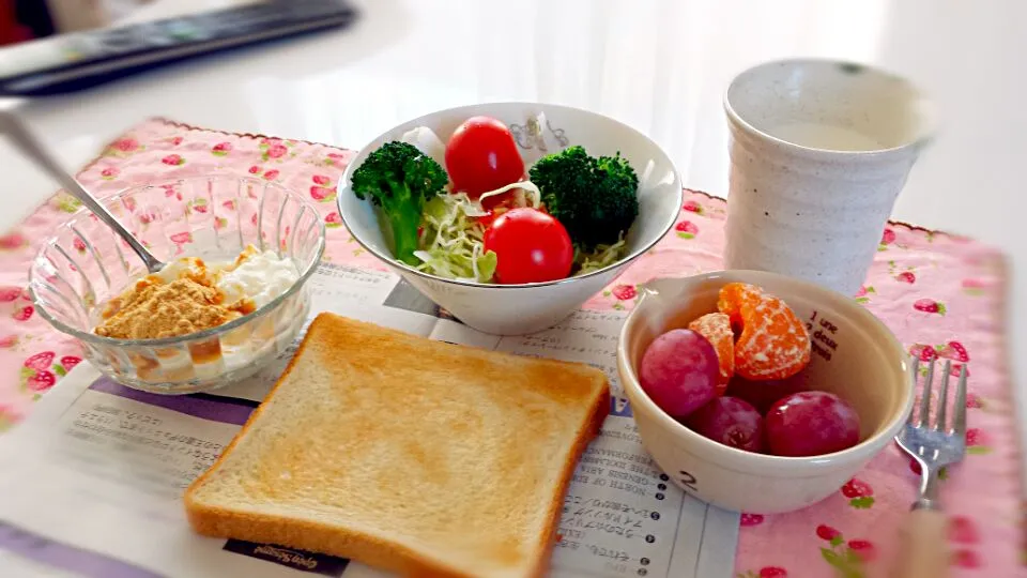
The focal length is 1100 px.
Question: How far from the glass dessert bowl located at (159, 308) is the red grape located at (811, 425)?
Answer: ~25.0 cm

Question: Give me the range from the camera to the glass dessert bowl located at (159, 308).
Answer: Depth: 43.2 cm.

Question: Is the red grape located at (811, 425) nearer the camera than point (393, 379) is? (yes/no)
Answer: Yes

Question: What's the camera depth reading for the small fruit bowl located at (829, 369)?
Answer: I'd say 41.5 cm.

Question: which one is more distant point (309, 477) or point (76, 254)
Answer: Looks like point (76, 254).

